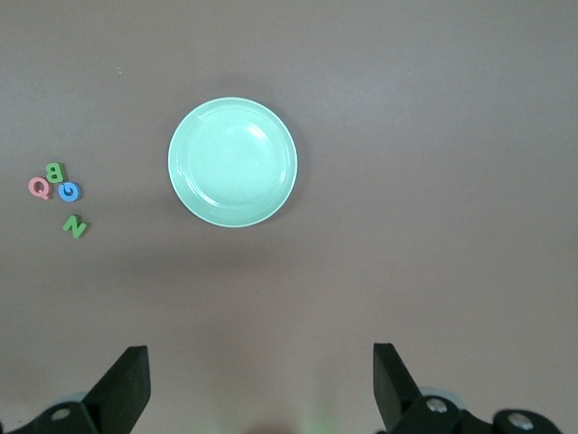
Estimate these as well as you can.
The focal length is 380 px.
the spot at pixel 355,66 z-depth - 57.8 cm
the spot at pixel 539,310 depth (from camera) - 65.5 cm
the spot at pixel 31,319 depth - 66.3 cm
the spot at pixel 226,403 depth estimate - 69.4 cm
